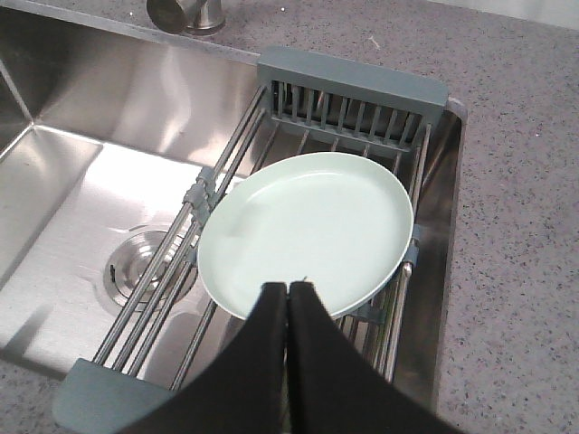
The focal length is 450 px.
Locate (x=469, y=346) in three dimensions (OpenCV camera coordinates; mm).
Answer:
(116, 93, 290)

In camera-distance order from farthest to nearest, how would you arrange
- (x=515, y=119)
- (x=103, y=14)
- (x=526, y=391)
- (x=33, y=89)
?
1. (x=33, y=89)
2. (x=103, y=14)
3. (x=515, y=119)
4. (x=526, y=391)

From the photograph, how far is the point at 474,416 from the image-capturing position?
10.42 inches

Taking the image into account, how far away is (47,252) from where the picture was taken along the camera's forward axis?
1.798 ft

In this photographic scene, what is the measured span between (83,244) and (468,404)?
0.47 meters

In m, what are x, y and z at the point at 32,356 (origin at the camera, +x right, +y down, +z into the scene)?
(-0.274, 0.161, 0.472)

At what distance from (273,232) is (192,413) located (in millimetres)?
337

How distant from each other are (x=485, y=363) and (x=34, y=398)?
290mm

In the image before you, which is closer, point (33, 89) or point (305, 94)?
point (305, 94)

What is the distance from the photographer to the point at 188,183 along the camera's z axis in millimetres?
619

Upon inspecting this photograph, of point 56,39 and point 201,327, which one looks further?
point 56,39

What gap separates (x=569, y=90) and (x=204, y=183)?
382 mm

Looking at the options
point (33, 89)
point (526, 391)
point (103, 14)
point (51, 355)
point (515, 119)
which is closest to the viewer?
point (526, 391)

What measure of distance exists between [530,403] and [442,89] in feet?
0.95

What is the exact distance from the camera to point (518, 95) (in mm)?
450

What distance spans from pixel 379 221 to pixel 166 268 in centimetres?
17.8

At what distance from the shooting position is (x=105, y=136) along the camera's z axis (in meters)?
0.64

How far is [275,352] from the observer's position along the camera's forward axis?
82mm

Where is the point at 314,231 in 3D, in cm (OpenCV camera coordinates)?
(2.1, 2.4, 39.0)

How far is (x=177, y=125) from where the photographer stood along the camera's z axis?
0.59m

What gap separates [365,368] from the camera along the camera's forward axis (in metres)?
0.08

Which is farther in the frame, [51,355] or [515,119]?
[51,355]

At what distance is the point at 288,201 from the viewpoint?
0.42 meters
